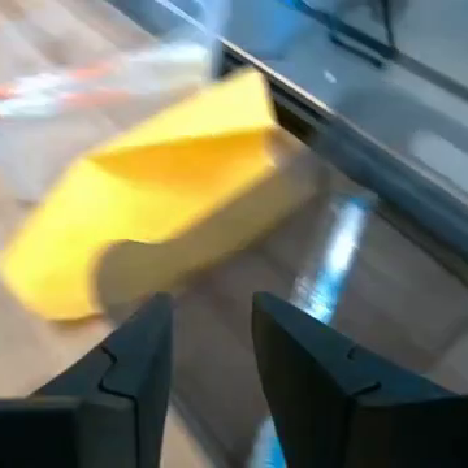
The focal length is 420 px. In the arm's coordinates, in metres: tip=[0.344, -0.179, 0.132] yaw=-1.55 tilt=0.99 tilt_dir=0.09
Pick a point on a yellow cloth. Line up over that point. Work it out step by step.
Yellow cloth: at (146, 187)
Going straight down, the gripper lands at: (225, 419)
Gap right in the image ≈ -0.044 m
Gap up in the image ≈ 0.145 m
Image right, in the arm's axes = (cos(yaw), sin(yaw)) = (cos(-1.55), sin(-1.55)) = (0.021, -1.000)
Image up, in the arm's axes = (-sin(yaw), cos(yaw)) = (1.000, 0.021)
Move = gap right · image right + gap up · image up = -0.044 · (0.021, -1.000) + 0.145 · (1.000, 0.021) = (0.144, 0.047) m
Target = tip + move = (0.344, -0.179) + (0.144, 0.047) = (0.488, -0.132) m
Distance to move = √(0.144² + 0.047²) = 0.151 m
Lined up before moving (within 0.02 m)? 0.151 ≥ 0.02, so no
